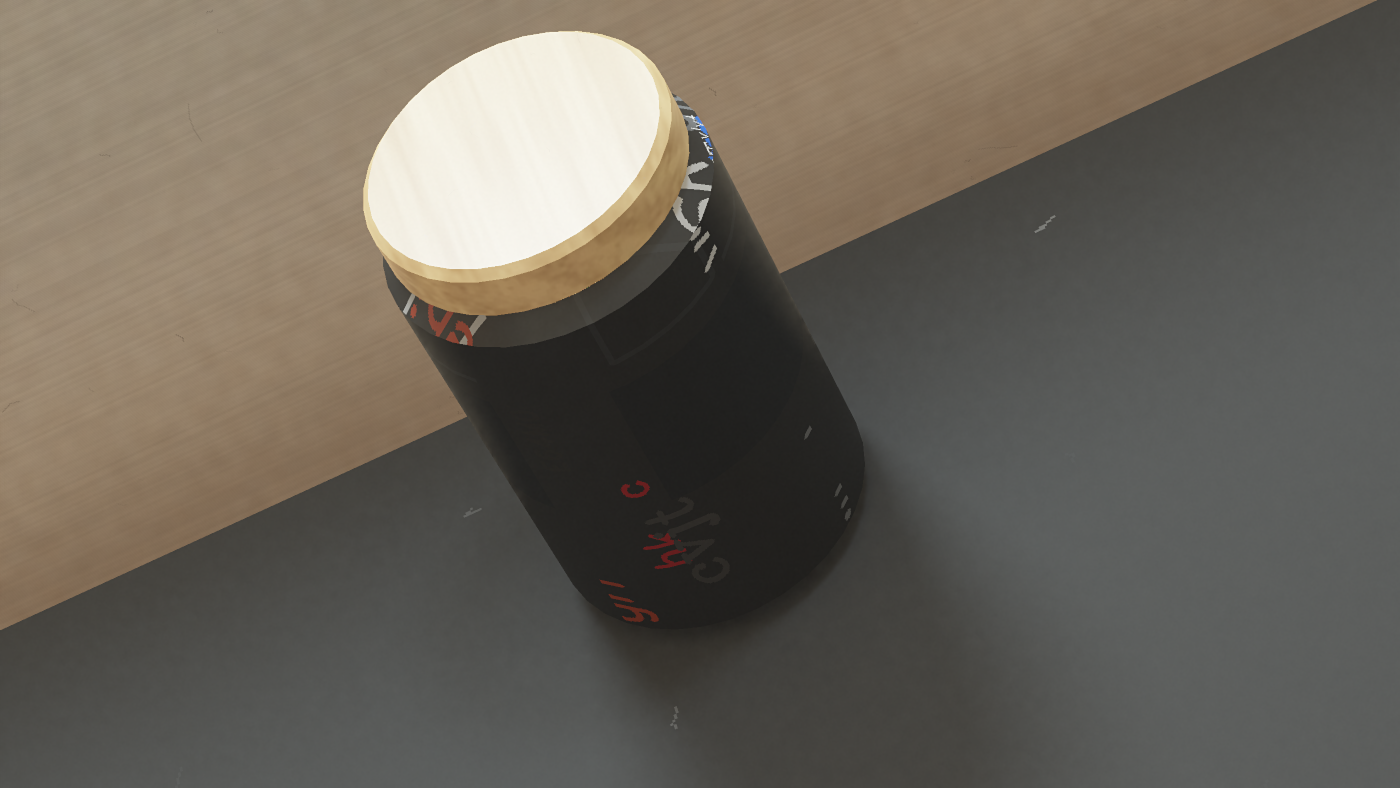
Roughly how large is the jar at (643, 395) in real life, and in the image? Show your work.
True size ≈ 14.4 cm
Endpoints: (469, 57), (754, 609)
Size in pixels = sqrt((754 - 469)^2 + (609 - 57)^2) = 621 px
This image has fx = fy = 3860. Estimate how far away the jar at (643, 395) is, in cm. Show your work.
Distance = focal length * true size / size in pixels = 3860 * 14.4 / 621 = 89.5 cm
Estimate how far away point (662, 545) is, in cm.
87.1
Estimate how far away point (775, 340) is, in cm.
85.9
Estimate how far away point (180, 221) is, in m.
1.031
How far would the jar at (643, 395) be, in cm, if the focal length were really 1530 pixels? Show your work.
Distance = focal length * true size / size in pixels = 1530 * 14.4 / 621 = 35.5 cm
